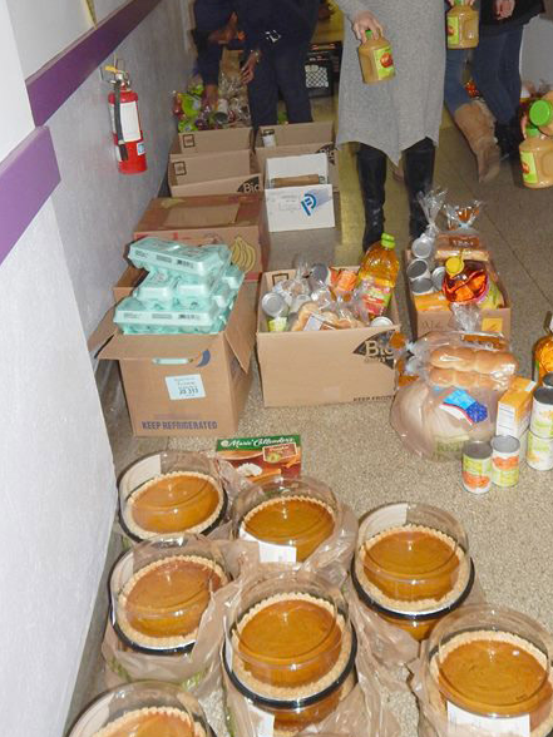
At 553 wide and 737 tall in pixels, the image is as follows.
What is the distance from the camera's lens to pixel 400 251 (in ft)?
10.6

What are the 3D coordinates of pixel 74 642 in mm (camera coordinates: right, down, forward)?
(-373, 503, 1561)

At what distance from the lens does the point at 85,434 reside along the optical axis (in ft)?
5.60

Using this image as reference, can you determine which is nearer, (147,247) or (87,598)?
(87,598)

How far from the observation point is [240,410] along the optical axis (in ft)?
7.74

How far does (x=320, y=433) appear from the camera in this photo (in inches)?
88.9

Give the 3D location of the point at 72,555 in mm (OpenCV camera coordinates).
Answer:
(-381, 346, 1560)

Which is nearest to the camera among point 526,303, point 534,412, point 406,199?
point 534,412

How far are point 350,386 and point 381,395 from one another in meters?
0.10

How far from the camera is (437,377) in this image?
2085 millimetres

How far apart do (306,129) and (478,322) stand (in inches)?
70.6

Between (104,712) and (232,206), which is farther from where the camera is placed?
(232,206)

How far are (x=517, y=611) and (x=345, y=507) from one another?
0.39 m

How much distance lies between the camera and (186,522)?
1764mm

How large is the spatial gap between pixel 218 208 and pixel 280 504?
1528mm

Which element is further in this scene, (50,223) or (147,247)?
(147,247)

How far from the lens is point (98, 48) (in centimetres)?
242

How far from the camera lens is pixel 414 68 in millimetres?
2640

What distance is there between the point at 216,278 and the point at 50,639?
1.12m

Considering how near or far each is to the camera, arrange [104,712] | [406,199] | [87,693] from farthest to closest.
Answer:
[406,199]
[87,693]
[104,712]

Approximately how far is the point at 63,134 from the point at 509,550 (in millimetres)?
1537

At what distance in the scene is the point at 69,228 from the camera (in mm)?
2165

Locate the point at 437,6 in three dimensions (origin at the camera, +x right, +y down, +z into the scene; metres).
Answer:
(0.54, -1.22, 2.60)
